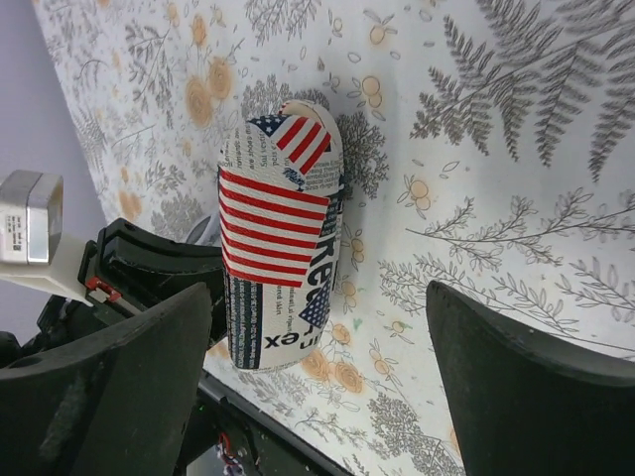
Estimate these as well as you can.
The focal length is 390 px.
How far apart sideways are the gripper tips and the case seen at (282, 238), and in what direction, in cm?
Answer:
1.8cm left.
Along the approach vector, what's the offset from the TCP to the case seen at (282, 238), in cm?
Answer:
4.6cm.
